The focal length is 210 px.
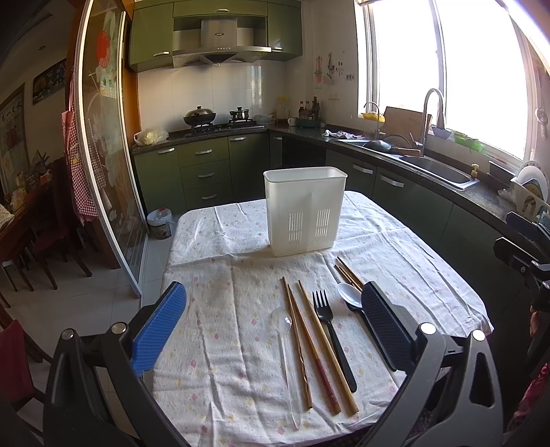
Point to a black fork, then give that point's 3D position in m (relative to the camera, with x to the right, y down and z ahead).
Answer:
(332, 339), at (0.081, 0.157, 0.253)

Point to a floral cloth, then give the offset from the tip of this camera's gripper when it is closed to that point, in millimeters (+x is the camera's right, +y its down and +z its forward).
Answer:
(220, 261), offset (-103, 37, 271)

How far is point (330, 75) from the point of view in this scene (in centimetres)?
157.5

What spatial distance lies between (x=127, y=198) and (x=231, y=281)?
1.429 m

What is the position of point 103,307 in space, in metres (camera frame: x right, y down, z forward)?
(-1.155, 0.560, 1.010)

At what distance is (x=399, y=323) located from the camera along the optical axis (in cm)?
6.9

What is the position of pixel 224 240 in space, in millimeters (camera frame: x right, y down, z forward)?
(-108, 33, 465)

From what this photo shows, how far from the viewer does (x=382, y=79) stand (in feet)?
4.030

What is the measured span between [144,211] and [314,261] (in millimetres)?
1907

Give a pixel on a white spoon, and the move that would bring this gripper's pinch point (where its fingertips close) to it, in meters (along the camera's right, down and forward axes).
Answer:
(350, 295), offset (0.123, 0.077, 0.179)

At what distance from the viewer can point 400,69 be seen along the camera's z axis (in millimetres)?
1029

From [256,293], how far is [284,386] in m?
0.164

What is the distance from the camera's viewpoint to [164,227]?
5.517 feet

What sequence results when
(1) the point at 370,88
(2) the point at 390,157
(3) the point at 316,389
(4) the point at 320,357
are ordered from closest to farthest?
(3) the point at 316,389, (4) the point at 320,357, (2) the point at 390,157, (1) the point at 370,88

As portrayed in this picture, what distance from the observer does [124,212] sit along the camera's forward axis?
3.951 ft

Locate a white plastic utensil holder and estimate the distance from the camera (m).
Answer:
(305, 210), 0.368 m

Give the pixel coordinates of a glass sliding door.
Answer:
(103,165)

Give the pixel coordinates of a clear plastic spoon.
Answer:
[288,358]

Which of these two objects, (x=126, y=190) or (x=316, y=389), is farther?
(x=126, y=190)

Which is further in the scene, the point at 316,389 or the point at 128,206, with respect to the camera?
the point at 128,206

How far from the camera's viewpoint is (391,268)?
0.369m

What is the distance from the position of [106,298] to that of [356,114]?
95.10 inches

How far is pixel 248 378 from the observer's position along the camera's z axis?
21.0 cm
